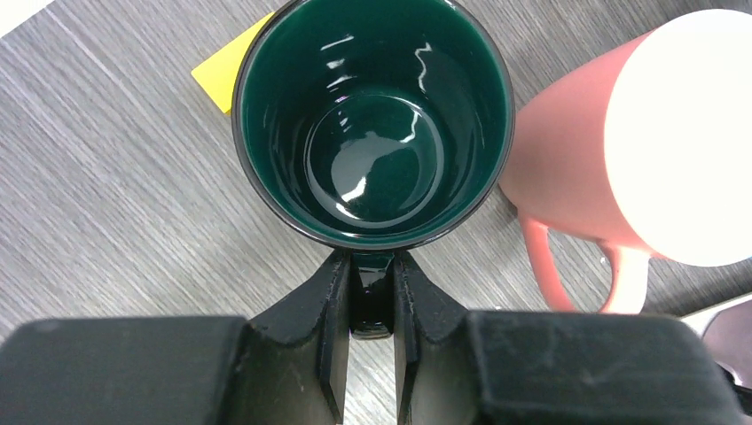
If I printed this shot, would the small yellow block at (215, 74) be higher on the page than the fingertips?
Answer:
Yes.
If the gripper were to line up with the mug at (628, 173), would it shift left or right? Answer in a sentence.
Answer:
To reach the mug at (628, 173), the hand has to go right.
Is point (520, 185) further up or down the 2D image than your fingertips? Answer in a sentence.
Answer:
Point (520, 185) is further up in the 2D image.
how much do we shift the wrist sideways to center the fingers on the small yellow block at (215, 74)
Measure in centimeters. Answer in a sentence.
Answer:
Measured sideways from the fingers, the position of the small yellow block at (215, 74) is 7.5cm to the left.
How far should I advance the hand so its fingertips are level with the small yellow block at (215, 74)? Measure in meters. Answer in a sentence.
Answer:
Along the tool axis, the small yellow block at (215, 74) sits beyond the tool tip by 0.087m.
